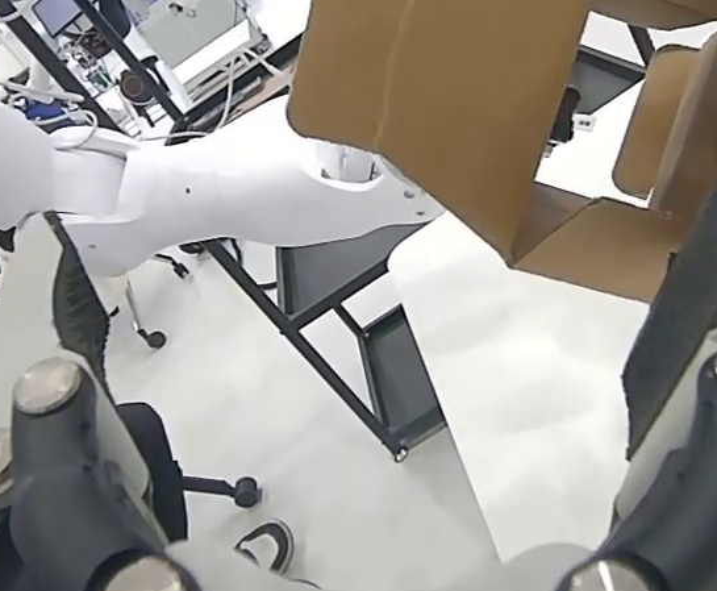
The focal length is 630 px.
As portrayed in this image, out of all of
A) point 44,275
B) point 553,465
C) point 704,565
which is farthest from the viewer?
point 553,465

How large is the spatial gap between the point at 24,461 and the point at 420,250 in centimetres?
59.1

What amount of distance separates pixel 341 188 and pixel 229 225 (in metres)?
0.101

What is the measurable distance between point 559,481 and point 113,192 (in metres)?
0.367

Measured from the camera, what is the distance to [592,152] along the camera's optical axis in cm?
59.5

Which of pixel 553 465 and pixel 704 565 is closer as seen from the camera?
pixel 704 565

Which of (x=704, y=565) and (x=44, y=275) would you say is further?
(x=44, y=275)

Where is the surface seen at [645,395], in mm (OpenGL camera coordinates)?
(40, -15, -94)

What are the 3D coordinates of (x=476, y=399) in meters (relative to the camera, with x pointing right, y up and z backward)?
(0.084, -0.079, -0.494)

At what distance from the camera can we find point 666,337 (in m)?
0.093

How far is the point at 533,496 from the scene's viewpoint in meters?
0.419

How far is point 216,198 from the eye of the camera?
46.2 centimetres

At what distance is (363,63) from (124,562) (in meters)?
0.080

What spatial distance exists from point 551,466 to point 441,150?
34.4 centimetres

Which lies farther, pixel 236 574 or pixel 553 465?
pixel 553 465

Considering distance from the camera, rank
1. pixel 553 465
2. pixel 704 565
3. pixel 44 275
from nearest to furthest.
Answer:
1. pixel 704 565
2. pixel 44 275
3. pixel 553 465

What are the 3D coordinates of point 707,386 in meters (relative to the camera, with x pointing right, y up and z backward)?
(0.041, -0.011, -0.076)

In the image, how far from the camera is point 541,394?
1.512 feet

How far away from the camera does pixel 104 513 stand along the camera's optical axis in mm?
75

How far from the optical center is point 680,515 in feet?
0.224

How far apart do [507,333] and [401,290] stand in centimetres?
14.6

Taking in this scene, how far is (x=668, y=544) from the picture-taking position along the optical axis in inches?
2.62

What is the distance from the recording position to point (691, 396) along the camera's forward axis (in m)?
0.078
